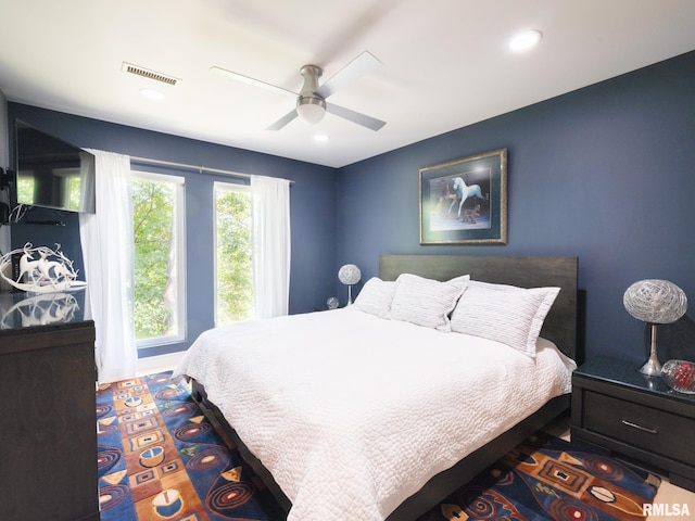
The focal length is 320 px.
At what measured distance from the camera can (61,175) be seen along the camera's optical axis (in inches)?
102

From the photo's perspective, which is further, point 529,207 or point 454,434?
point 529,207

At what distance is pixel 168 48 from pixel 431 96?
187 cm

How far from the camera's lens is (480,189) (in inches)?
123

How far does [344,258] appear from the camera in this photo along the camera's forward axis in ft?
15.8

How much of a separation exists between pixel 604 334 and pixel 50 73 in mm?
4420

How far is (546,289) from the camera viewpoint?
2.37 m

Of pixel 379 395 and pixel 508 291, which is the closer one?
pixel 379 395

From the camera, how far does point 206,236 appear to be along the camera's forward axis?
3.77 metres

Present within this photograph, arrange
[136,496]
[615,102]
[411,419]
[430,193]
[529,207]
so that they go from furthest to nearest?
[430,193], [529,207], [615,102], [136,496], [411,419]

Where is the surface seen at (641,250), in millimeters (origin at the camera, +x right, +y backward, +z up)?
(2043, -2250, 72)

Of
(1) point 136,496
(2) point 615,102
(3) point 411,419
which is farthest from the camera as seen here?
(2) point 615,102

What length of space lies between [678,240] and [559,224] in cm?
70

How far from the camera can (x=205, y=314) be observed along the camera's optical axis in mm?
3799

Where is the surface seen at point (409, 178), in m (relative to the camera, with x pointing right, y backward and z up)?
(0.74, -3.83, 0.97)

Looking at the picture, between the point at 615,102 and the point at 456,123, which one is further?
the point at 456,123

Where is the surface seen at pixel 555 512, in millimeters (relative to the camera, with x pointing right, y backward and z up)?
(1011, -1572, -1227)

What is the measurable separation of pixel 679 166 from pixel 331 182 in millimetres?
3695

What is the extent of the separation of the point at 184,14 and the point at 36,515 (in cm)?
232

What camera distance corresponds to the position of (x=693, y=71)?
2037 mm

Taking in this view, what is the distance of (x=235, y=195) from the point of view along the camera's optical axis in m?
4.05

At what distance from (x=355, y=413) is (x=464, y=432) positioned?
0.61 metres

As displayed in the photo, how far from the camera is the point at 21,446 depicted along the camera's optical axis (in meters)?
1.19
